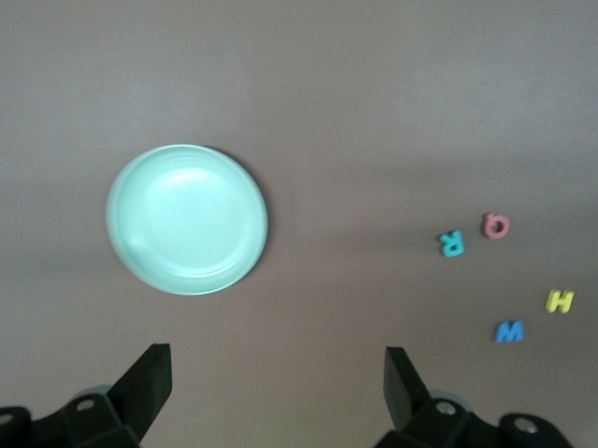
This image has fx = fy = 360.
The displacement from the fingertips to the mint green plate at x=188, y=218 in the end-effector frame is 142 millimetres to the left, 46 millimetres up and 325 millimetres forward.
